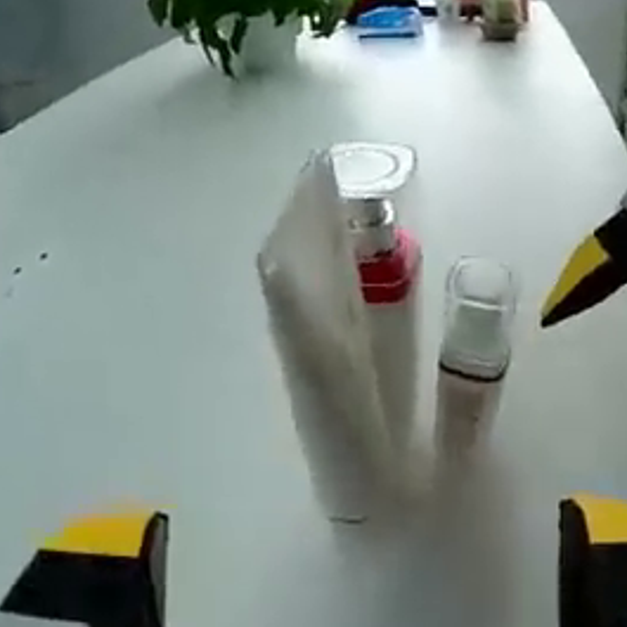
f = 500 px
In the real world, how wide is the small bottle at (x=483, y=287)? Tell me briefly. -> My estimate is 29 mm.
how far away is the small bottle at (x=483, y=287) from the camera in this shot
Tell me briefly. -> Looks like 186 mm.
